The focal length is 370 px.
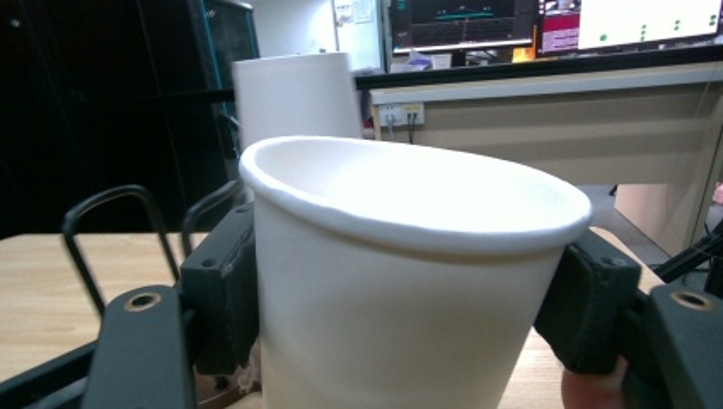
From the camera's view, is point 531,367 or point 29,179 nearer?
point 531,367

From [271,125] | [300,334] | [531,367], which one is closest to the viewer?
[300,334]

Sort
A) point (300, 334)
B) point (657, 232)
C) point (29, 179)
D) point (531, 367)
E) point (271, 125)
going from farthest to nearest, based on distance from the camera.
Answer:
1. point (657, 232)
2. point (29, 179)
3. point (531, 367)
4. point (271, 125)
5. point (300, 334)

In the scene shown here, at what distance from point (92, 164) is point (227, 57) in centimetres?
67.0

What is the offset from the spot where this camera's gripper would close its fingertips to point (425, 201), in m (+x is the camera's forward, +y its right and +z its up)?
(0.004, 0.011, 0.007)

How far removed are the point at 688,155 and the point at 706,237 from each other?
39.1 cm

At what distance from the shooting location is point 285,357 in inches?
2.74

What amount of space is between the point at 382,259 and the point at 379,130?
144.1 centimetres

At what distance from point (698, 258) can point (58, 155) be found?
2.052 meters

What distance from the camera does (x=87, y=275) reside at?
0.217 metres

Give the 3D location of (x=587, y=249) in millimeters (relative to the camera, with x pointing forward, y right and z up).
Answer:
(73, 45, -9)

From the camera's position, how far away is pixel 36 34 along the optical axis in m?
1.103

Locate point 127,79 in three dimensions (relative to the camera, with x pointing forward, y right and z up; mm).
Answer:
(1190, -754, 404)

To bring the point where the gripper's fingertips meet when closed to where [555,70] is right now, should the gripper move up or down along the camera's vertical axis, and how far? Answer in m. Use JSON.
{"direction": "up", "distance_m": 0.357}

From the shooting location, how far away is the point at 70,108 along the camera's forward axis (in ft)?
3.981

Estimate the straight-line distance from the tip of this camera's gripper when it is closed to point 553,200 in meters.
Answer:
0.046

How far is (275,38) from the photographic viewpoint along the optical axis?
472.0 centimetres

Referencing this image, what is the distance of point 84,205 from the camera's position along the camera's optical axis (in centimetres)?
22.2

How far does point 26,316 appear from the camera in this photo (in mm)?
347

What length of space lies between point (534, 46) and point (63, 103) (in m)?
1.793

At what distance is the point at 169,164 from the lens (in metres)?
1.315

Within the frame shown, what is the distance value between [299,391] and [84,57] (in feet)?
4.863

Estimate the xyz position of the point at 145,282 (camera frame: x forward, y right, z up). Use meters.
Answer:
(0.386, -0.225, -0.082)

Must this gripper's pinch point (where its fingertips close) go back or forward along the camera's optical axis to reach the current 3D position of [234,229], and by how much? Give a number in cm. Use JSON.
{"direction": "back", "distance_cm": 3.0}

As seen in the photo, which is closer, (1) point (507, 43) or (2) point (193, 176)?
(2) point (193, 176)

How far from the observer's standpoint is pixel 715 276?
3.659 feet

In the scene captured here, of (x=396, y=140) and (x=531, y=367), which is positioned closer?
(x=531, y=367)
